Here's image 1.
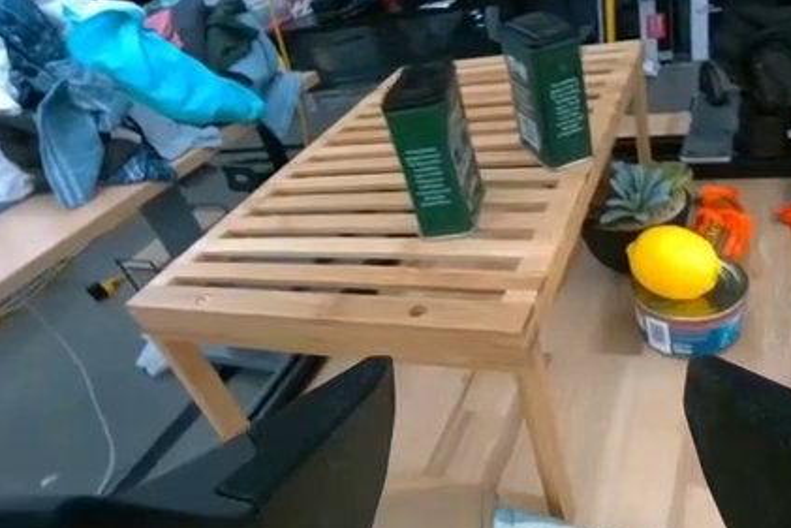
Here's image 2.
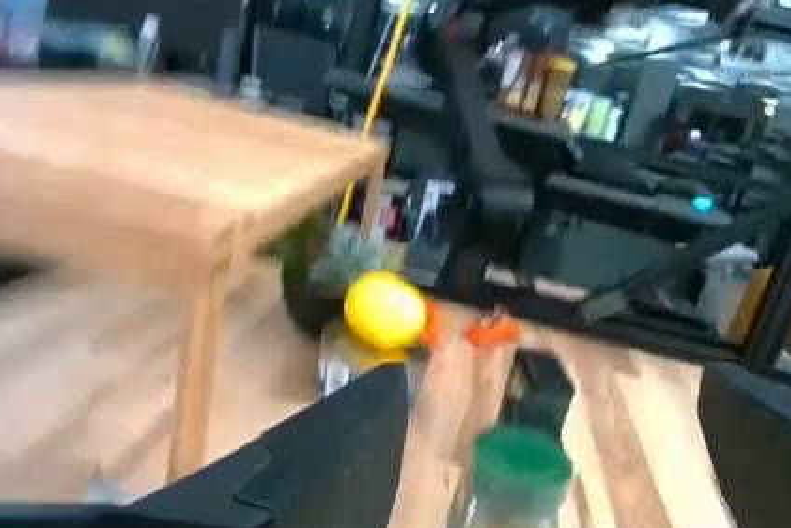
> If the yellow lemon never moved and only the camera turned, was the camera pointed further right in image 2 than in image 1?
yes
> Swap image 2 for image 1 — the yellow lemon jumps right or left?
right
